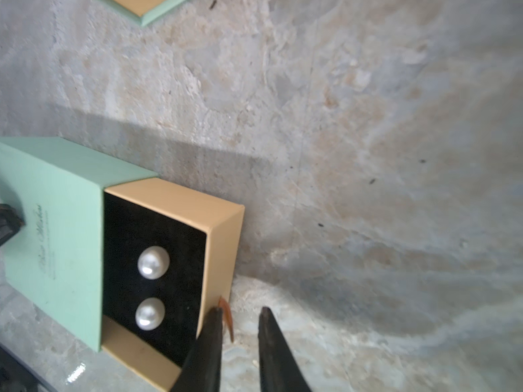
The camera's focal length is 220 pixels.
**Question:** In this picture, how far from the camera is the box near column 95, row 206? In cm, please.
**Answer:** 9.9

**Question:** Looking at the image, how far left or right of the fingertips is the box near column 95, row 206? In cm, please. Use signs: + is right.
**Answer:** -6.6

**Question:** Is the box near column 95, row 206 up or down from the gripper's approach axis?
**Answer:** up

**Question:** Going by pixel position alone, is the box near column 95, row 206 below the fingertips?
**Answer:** no

